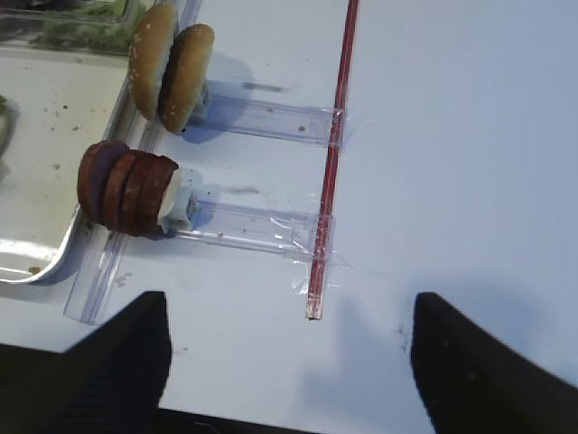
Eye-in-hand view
Q: The surface at (90,40) is less than 60 cm from camera, true? Answer yes or no.
A: Yes.
Q: the depth at the surface at (117,32)? [centimeters] Leave out the unit.
A: 41.1
Q: The surface at (454,53) nearer to the lens than the surface at (197,175)? Answer yes or no.
A: No.
Q: Can you tell how far the surface at (28,222) is from the camera? [centimeters] Leave out the unit.
A: 36.2
Q: the depth at the surface at (10,192)? [centimeters] Leave out the unit.
A: 37.2
